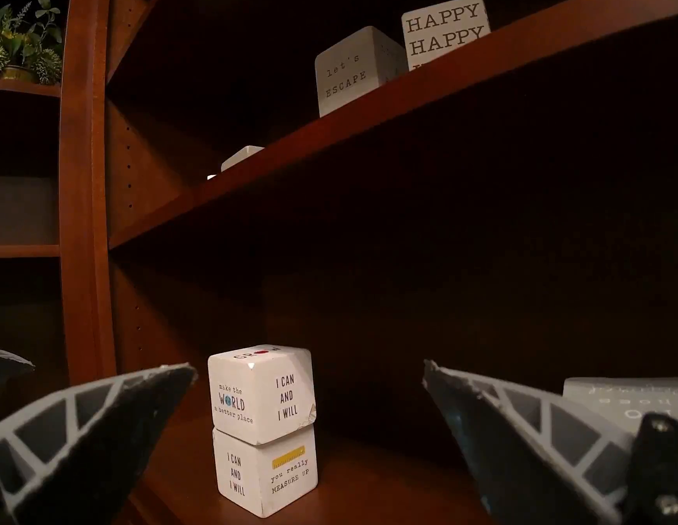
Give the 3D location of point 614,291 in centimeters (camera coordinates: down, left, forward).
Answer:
(2.6, -25.3, 33.4)

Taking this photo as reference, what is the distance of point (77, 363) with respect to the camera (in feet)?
1.646

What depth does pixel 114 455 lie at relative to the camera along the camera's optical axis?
2.73 inches

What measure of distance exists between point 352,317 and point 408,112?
1.397 ft

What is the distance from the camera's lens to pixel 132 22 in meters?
0.574

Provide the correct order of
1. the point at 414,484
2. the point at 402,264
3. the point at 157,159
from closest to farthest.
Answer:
the point at 414,484
the point at 402,264
the point at 157,159

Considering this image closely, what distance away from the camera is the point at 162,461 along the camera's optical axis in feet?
1.466

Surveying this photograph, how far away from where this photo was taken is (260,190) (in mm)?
267

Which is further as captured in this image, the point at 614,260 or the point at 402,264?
the point at 402,264

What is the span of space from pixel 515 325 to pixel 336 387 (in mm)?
299

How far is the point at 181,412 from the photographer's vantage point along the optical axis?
584 millimetres

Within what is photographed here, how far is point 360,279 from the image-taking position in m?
0.550

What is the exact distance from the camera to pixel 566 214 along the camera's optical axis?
1.188ft

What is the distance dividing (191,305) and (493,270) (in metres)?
0.467

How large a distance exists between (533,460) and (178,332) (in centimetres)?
61.3

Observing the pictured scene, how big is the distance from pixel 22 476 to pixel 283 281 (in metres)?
0.626

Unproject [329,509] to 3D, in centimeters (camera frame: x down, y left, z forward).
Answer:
(23.4, 0.7, 33.7)

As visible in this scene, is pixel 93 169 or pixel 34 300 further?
pixel 34 300

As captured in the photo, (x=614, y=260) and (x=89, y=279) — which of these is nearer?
(x=614, y=260)

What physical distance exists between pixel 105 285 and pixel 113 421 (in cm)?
53.0

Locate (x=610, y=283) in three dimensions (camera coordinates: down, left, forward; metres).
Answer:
(0.019, -0.251, 0.337)

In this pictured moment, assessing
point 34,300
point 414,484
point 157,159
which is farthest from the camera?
point 34,300

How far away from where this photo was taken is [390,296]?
51.6 centimetres
